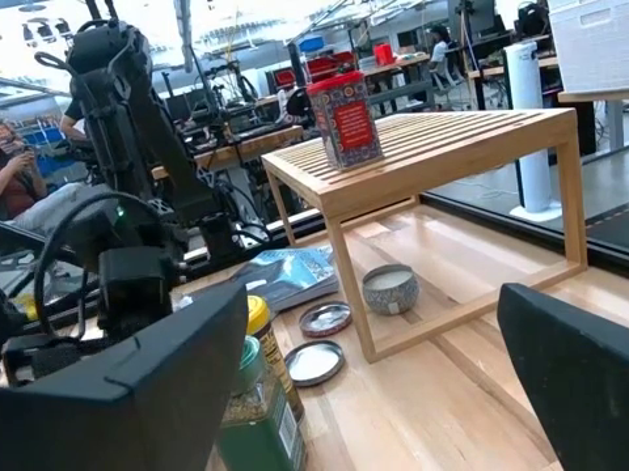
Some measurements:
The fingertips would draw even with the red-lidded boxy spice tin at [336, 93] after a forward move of 299 millimeters.
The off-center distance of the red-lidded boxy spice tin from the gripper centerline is 11 millimeters to the left.
